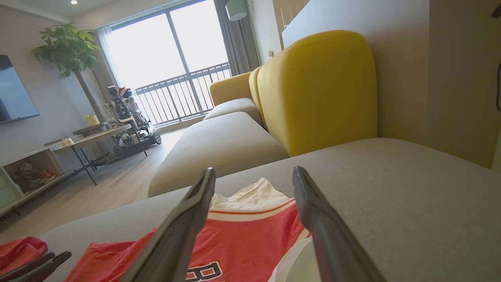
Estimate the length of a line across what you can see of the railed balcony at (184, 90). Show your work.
Physical size ≈ 71.5 cm
Edge pixels: (180, 75), (192, 115)
Apparent size = √((192 - 180)² + (115 - 75)²) = 42 px
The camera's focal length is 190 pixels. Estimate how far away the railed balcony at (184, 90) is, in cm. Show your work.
Depth = focal length · physical size / apparent size = 190 · 71.5 / 42 = 323.5 cm
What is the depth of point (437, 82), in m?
0.445
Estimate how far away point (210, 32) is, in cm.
314.9
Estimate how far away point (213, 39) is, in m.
3.187
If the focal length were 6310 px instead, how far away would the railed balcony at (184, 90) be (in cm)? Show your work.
Depth = focal length · physical size / apparent size = 6310 · 71.5 / 42 = 10742.0 cm
